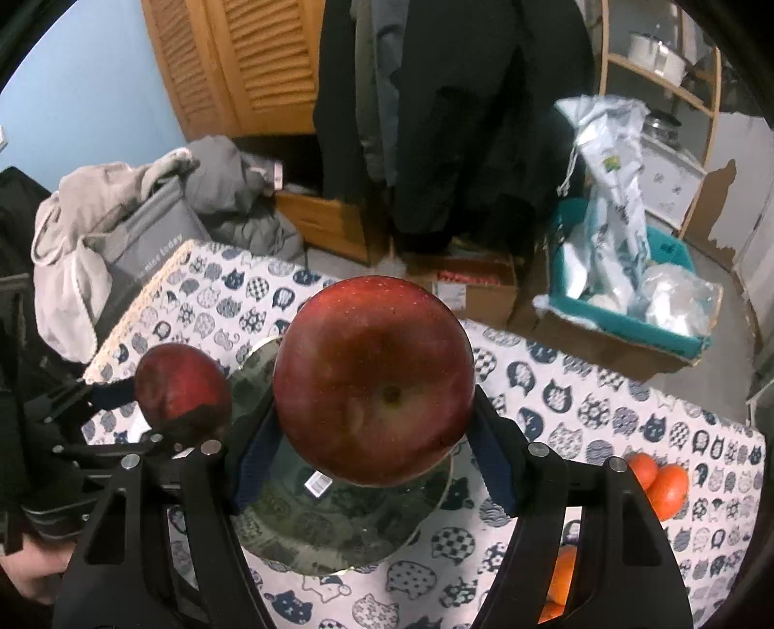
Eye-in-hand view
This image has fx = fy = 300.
the red apple @ (375, 385) width (real) (cm) = 6.7
